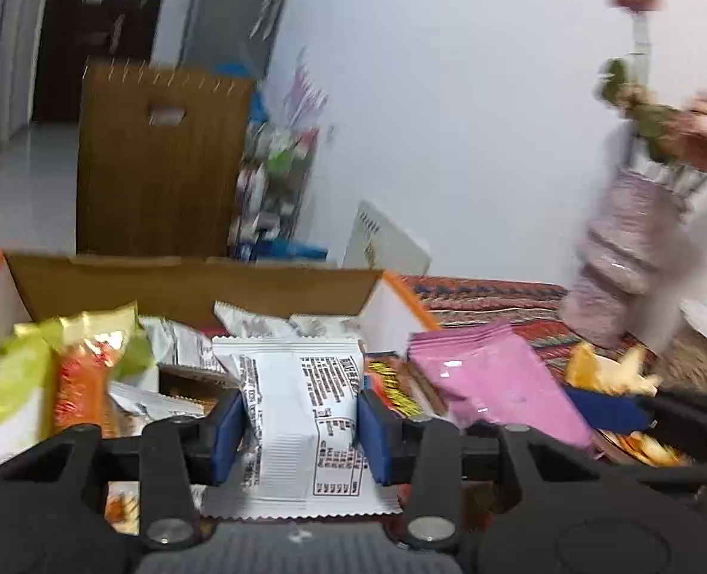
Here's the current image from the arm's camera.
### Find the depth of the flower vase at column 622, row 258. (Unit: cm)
Estimated at 49 centimeters.

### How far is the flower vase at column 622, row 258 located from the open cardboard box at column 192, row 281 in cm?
Somewhere around 50 centimeters.

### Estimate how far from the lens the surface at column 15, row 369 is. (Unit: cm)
Maybe 20 centimeters.

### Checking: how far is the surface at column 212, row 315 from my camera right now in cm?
Close to 34 centimeters.

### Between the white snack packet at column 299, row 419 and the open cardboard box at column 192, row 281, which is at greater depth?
The open cardboard box, I'd say.

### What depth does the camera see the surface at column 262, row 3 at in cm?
225 centimeters or so.

